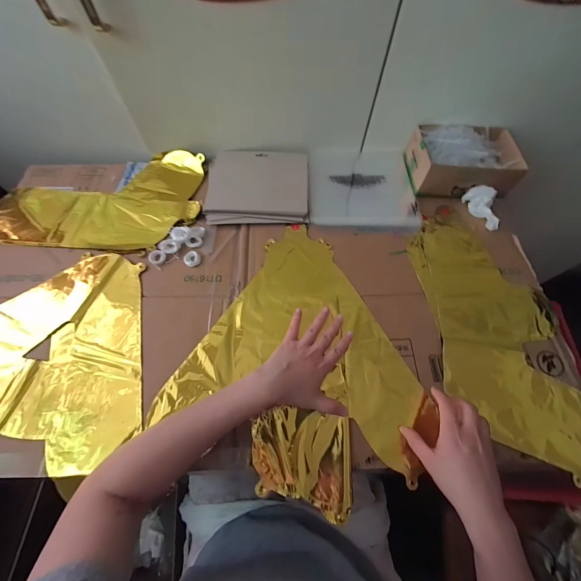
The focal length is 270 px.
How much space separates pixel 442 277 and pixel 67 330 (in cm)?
61.8

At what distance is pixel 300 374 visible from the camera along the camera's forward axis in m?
0.36

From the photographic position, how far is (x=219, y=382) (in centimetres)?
39.7

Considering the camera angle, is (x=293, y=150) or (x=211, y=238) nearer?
(x=211, y=238)

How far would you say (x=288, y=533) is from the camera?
404 mm

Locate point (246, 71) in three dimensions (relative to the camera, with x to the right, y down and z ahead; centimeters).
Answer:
(-9.1, -45.4, 57.0)

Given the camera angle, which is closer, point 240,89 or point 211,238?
point 211,238

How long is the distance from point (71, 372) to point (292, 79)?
0.69 meters

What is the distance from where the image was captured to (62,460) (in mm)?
360

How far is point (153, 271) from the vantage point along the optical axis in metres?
0.47

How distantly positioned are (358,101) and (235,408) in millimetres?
663

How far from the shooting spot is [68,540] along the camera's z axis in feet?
0.79

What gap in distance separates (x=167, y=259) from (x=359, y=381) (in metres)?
0.38

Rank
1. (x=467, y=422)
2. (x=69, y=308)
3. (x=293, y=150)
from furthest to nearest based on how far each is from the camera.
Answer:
(x=293, y=150)
(x=69, y=308)
(x=467, y=422)

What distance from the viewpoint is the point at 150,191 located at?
58.2 centimetres

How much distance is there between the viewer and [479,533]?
28.2cm

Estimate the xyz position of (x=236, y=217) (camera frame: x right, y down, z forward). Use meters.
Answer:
(-0.103, -0.139, 0.526)

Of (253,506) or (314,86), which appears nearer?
(253,506)

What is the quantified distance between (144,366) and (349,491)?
33.2 cm

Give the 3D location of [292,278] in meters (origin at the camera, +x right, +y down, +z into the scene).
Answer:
(0.004, -0.020, 0.469)

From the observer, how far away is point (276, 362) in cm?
36.1

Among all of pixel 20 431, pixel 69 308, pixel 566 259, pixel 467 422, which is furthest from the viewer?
pixel 566 259

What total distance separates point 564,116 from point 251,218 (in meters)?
0.70
